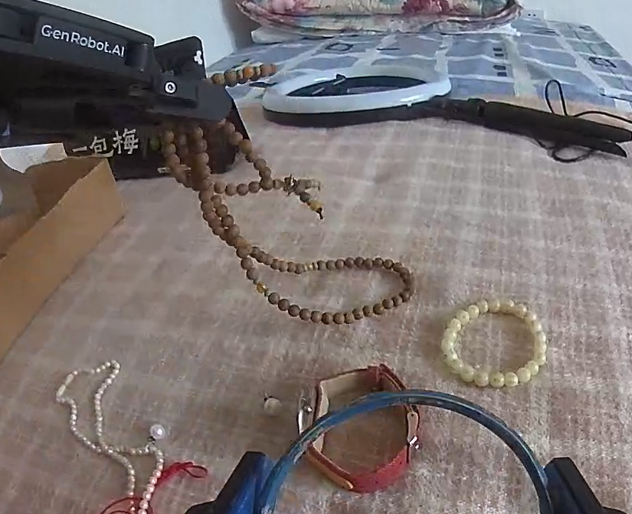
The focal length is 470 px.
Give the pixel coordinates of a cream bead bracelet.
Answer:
[496,344]

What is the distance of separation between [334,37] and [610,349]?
3.651 feet

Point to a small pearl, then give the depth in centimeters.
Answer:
(270, 405), 23.1 centimeters

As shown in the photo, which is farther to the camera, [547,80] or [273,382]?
[547,80]

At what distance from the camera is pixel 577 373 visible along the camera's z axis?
0.702 ft

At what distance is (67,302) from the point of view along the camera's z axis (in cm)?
35.2

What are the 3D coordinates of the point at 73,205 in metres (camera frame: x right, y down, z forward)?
(-0.216, -0.052, 0.379)

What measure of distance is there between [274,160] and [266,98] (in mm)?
173

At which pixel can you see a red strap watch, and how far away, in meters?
(373, 440), 0.209 meters

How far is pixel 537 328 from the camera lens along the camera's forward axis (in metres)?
0.24

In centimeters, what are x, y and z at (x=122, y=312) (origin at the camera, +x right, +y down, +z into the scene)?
(-14.4, 3.5, 32.5)

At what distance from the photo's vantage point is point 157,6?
925mm

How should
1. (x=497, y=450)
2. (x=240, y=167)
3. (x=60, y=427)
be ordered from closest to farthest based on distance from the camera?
(x=497, y=450), (x=60, y=427), (x=240, y=167)

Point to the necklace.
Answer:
(323, 283)

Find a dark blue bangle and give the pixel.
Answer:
(277, 486)

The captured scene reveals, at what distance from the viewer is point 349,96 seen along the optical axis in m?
0.52

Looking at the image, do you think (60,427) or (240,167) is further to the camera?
(240,167)

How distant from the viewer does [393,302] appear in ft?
0.92

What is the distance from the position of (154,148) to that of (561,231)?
1.364 ft

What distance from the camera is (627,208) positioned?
0.33 m

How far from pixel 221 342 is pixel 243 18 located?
1267 mm

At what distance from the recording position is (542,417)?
0.20 m
